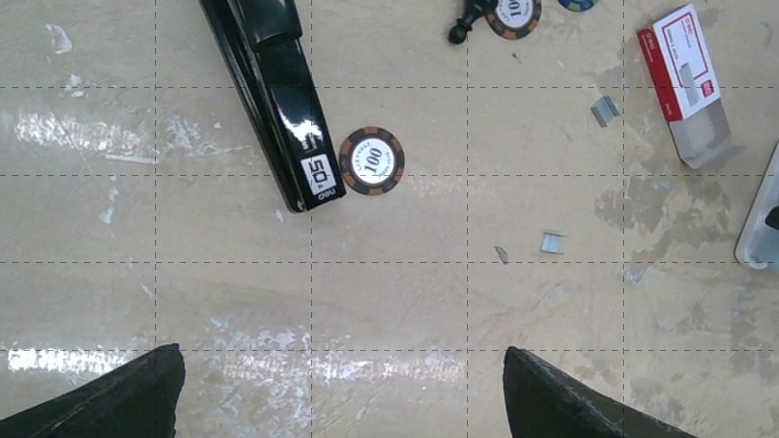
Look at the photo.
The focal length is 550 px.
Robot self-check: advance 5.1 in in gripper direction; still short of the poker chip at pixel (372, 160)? yes
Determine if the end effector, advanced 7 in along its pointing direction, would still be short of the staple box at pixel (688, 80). yes
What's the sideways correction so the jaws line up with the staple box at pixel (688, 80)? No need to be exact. right 9 in
